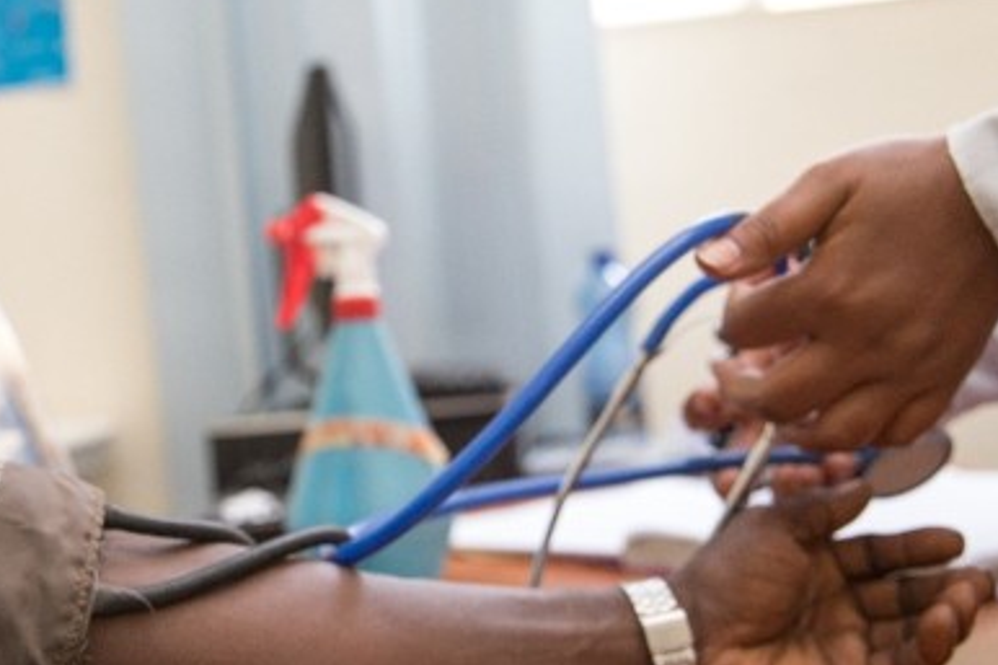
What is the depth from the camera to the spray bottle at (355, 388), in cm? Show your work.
Edges: (350, 203), (372, 571)
Real size parallel to the image plane ~ 25.4 cm
Size in the image = sqrt((372 - 350)**2 + (571 - 203)**2) = 369 px
Focal length ~ 1420 px
Depth = focal length * real size / size in the image = 1420 * 25.4 / 369 = 97.7 cm
